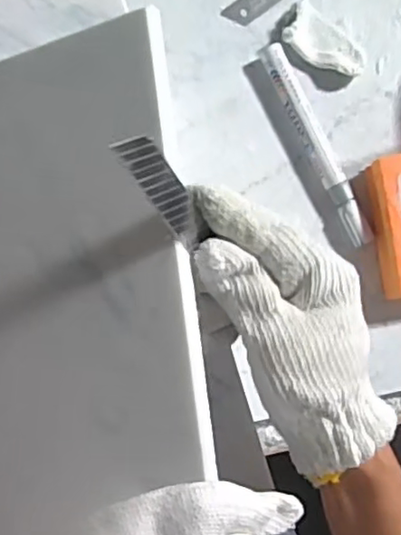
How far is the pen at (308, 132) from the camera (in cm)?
42.7
